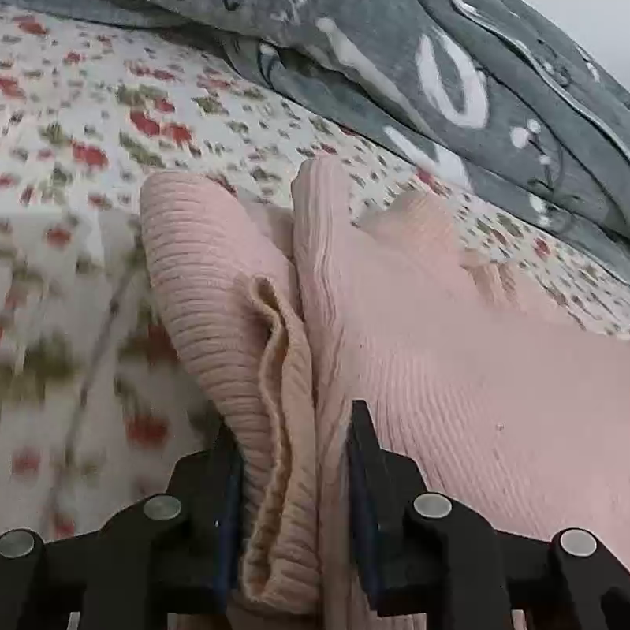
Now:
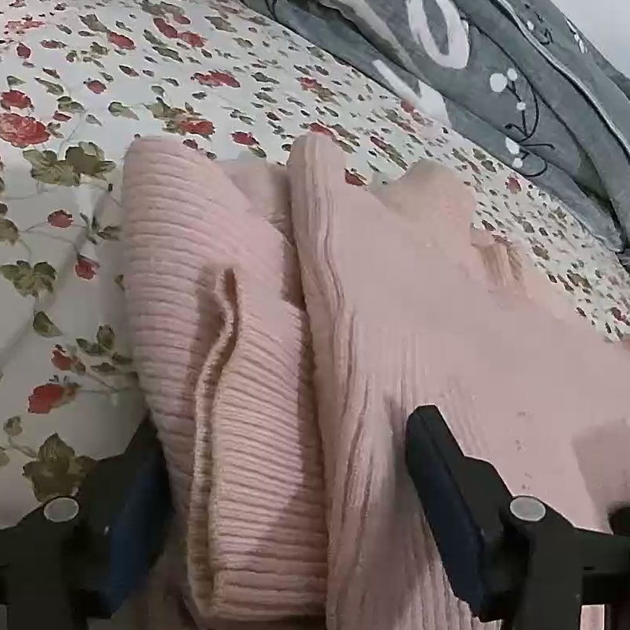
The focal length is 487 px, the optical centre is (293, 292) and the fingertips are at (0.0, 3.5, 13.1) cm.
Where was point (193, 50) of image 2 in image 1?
[179, 150]
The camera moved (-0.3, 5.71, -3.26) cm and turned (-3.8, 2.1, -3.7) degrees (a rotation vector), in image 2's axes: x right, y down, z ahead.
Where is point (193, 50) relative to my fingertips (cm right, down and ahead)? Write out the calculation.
Match in image 1: (179, 150)
Lens distortion: too large to triangulate
Depth by eye ≈ 28.9 cm
Right of the camera ≈ -6.6 cm
Down from the camera ≈ -16.0 cm
From the fingertips = (right, down, depth) - fingertips = (-6.6, -16.0, 28.9) - (0.0, 3.5, 13.1) = (-6.6, -19.5, 15.8) cm
Between the fingers? no
